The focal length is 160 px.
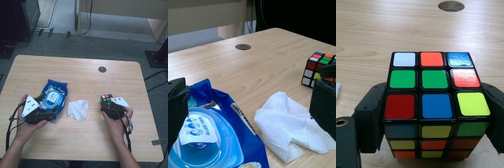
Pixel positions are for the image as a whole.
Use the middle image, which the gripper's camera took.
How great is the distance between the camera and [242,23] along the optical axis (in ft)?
6.372

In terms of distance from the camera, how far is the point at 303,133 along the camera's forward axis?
23.3cm

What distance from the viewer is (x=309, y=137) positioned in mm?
231

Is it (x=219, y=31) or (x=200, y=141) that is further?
(x=219, y=31)

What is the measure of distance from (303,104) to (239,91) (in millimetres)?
122

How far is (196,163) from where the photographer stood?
0.154m

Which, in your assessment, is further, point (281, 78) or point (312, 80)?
point (281, 78)

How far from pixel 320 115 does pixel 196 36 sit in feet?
8.221

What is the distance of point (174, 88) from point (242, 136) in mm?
129

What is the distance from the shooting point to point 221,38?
7.799 ft

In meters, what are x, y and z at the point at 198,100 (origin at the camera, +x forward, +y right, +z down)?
(0.255, -0.088, 0.027)

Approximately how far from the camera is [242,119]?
208 millimetres

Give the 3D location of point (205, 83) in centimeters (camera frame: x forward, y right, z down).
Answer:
(25.7, -7.7, -0.1)

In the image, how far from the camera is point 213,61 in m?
0.410

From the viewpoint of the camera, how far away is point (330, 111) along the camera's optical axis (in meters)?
0.084

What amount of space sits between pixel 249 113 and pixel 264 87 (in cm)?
8.3

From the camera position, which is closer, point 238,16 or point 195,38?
point 238,16

